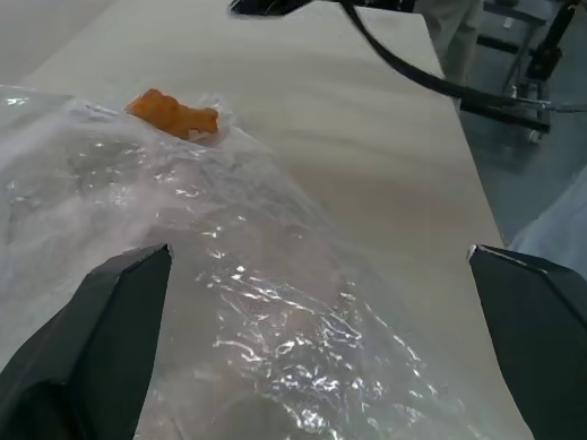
<question>How much distance separates the camera from the surface at (100, 180), in inches? A rough figure will do. Leave out the unit.</question>
<answer>8</answer>
<question>Is the surface at (576, 327) at less than 1 inch from the camera? Reply YES or NO.</question>
<answer>NO</answer>
<question>Compute the depth of the surface at (74, 61) in camera coordinates. Give it in inches. A rough figure will do. Leave out the unit.</question>
<answer>14</answer>
<question>Find the depth of the surface at (382, 141). Give it in inches. A rough figure will do. Leave out the unit.</question>
<answer>13</answer>
<question>Distance of the surface at (37, 70) from the lens, in inches? A rough figure will do. Leave out the unit.</question>
<answer>13</answer>
